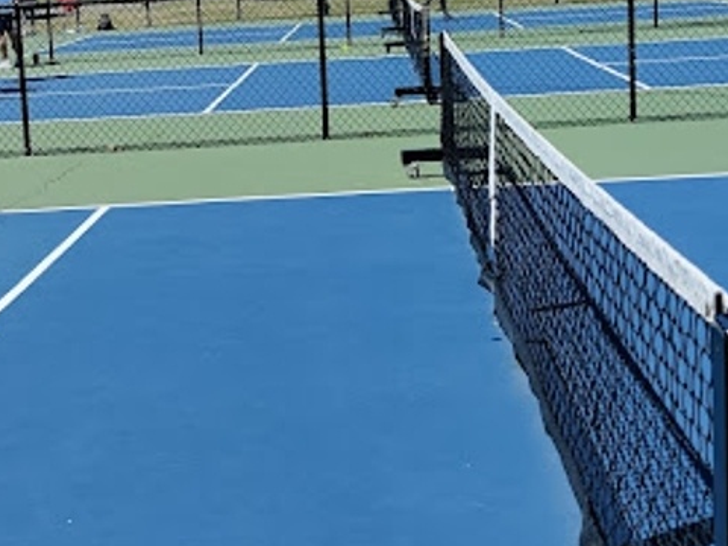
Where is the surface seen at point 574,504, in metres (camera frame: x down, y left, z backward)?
(0.83, -0.76, -5.19)

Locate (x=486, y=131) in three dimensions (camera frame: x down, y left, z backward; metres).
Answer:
(-0.89, -0.76, -8.79)

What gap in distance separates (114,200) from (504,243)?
5.01 metres

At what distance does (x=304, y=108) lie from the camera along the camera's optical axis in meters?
17.3

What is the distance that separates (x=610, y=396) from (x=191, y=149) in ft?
33.1

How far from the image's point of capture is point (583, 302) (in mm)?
5696

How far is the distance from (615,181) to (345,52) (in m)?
15.0

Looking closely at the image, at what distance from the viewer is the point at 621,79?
740 inches

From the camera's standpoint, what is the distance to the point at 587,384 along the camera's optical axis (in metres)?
5.29

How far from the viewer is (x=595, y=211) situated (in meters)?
4.29

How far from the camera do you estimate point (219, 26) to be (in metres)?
37.0

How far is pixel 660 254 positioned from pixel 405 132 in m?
11.2

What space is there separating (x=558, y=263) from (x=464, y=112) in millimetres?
4509

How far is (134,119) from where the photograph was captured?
17313 millimetres

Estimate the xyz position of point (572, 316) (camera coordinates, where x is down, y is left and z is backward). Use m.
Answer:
(0.18, -0.87, -5.91)

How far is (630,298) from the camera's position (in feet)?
18.8

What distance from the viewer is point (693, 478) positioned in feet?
13.3

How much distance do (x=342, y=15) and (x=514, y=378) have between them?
33.8 metres
